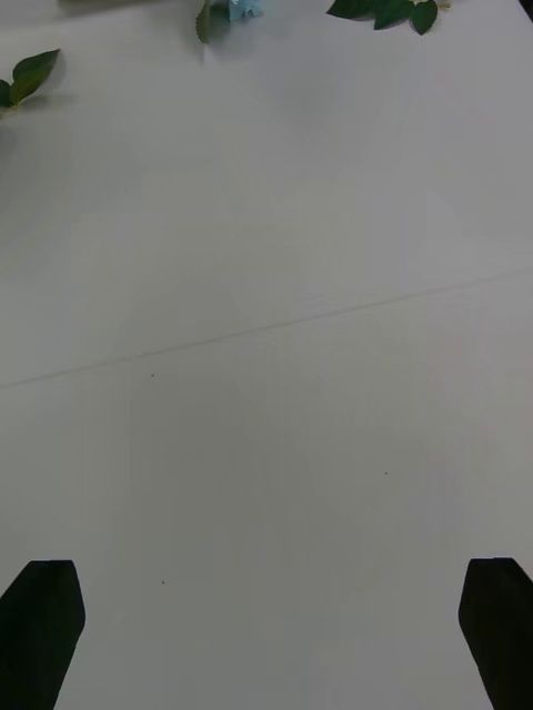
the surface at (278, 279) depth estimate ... 39.8 cm.
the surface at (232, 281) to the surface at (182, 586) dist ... 25.3 cm.
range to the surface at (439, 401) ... 35.2 cm.
